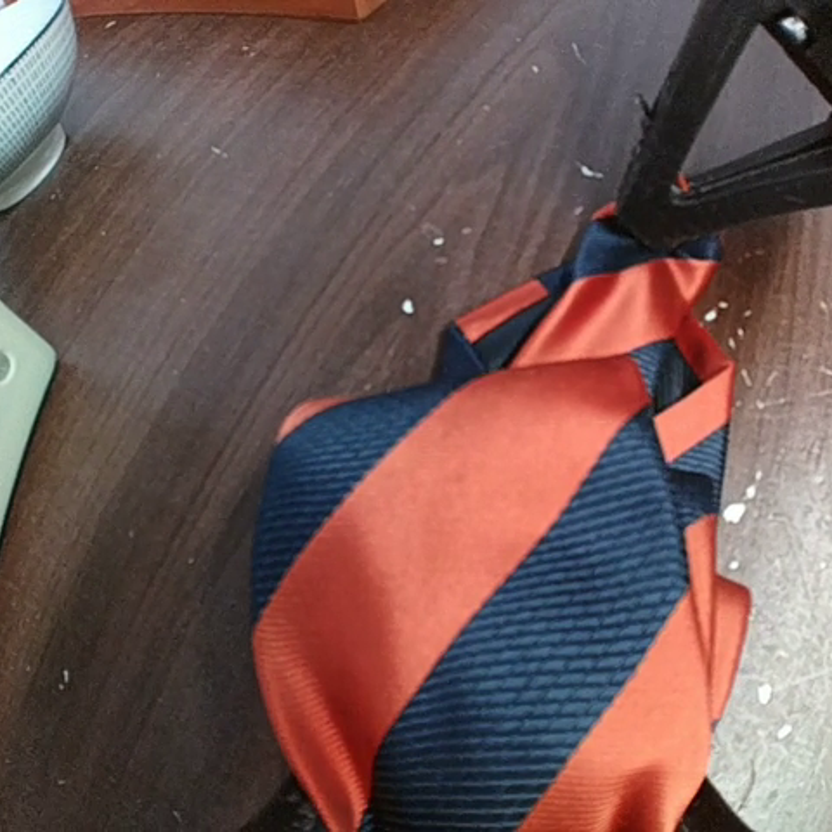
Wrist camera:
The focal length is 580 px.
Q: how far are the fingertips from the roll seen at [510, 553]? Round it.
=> 5 centimeters.
